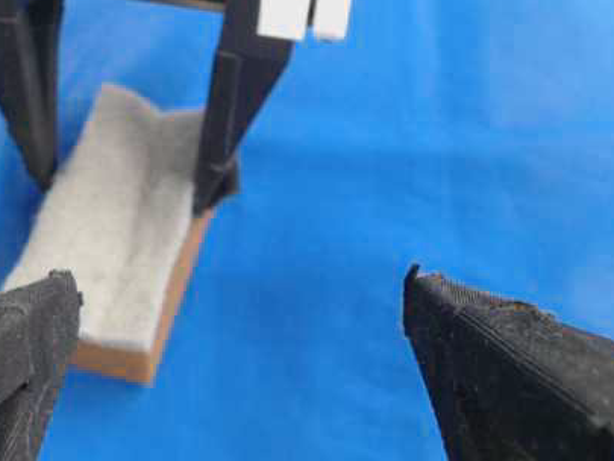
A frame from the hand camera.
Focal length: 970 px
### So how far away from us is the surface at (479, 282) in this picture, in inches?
The surface at (479, 282) sits 14.4 inches from the camera.

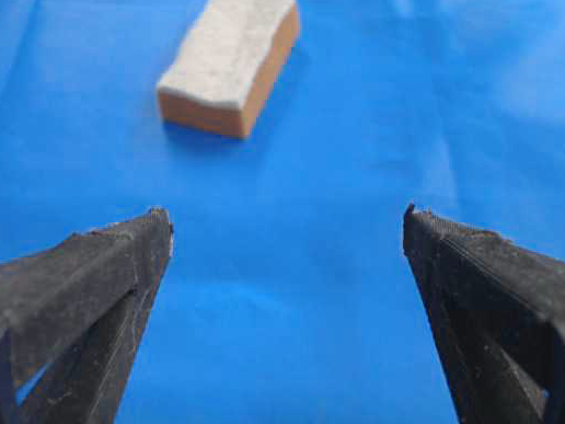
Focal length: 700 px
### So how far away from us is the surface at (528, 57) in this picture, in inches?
The surface at (528, 57) sits 18.0 inches from the camera.

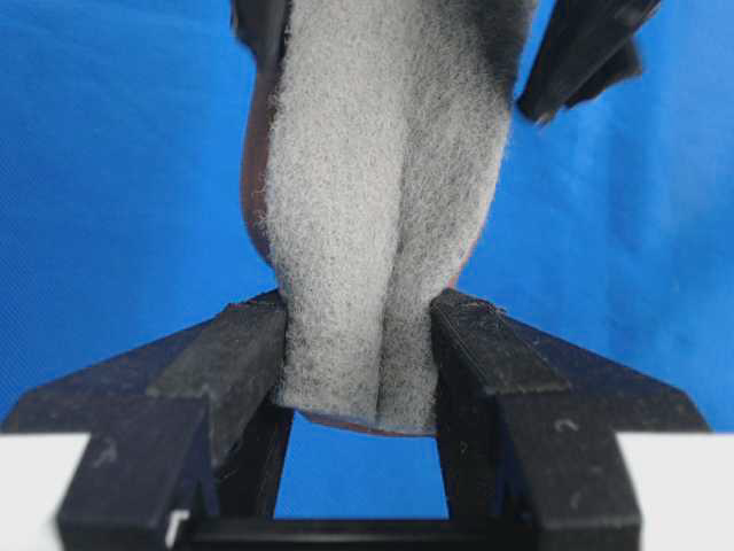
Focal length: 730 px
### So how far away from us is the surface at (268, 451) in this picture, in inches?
The surface at (268, 451) sits 5.1 inches from the camera.

